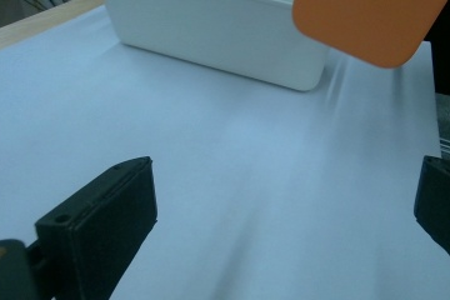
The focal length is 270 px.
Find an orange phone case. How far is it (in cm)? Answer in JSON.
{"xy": [376, 29], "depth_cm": 14.7}
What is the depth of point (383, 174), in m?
0.240
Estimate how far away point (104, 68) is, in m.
0.314
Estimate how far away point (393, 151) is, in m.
0.259
